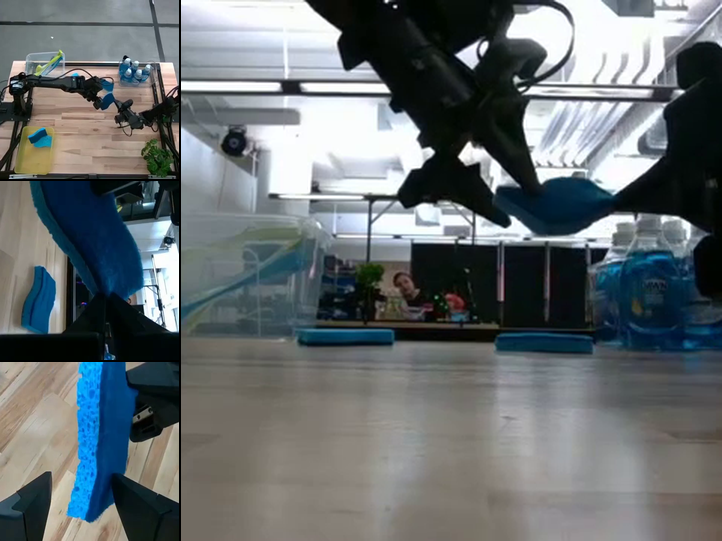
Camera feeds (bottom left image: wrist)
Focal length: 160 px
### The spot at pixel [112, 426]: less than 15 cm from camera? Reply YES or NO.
YES

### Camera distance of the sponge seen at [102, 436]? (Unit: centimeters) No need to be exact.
10

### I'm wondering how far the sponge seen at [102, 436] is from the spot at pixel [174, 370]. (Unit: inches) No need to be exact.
4

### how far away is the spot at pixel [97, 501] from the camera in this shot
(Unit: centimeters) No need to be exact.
10

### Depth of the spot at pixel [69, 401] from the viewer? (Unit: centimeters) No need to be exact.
25

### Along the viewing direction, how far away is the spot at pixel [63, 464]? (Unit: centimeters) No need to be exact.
24

